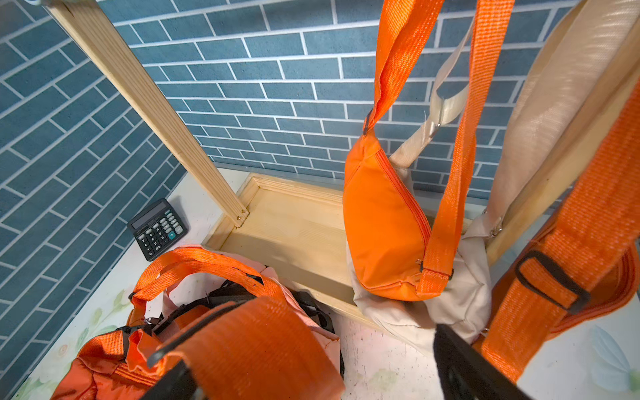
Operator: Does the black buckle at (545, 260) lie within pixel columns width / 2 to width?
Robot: yes
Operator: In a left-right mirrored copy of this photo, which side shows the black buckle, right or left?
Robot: left
